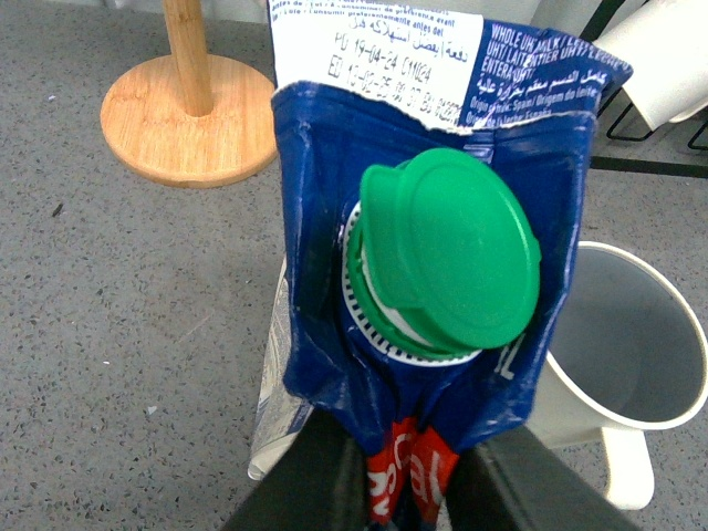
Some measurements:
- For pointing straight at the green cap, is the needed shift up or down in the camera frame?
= up
